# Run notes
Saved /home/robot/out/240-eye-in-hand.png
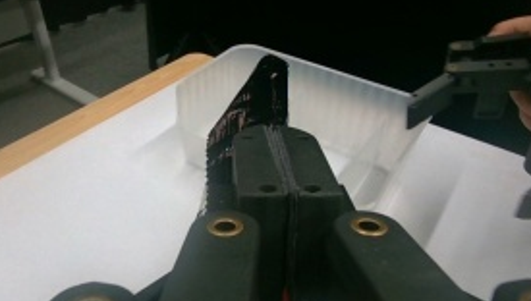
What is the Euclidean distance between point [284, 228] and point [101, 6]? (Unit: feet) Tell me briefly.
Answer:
It's about 8.7 ft.
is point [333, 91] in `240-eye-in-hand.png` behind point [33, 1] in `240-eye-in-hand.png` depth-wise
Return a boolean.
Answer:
False
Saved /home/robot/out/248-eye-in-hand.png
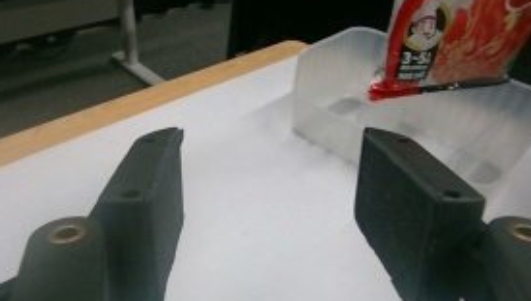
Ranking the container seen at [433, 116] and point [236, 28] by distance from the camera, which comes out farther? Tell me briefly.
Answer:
Probably point [236, 28].
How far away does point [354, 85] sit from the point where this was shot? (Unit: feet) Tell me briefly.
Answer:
Around 1.8 ft.
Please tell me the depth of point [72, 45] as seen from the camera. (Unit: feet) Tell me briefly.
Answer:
About 7.0 ft from the camera.
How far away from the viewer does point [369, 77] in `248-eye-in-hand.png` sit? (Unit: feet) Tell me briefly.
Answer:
Maybe 1.8 ft.
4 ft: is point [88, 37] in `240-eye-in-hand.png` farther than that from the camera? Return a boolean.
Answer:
True
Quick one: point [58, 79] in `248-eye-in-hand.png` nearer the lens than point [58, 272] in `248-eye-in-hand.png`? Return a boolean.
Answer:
False
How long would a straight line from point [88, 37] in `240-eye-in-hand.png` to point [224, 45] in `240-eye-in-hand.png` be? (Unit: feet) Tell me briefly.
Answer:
About 3.7 ft, straight-line.
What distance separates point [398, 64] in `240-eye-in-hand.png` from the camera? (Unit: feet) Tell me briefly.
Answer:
I'd estimate 3.6 ft.
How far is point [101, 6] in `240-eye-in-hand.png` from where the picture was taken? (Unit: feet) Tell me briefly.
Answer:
7.9 ft from the camera.
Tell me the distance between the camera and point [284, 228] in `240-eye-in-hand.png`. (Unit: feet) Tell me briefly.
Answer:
It's roughly 0.3 ft from the lens.
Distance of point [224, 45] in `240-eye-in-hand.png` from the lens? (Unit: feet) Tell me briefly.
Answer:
Point [224, 45] in `240-eye-in-hand.png` sits about 4.9 ft away.
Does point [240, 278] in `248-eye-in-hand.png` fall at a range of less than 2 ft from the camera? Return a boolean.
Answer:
True
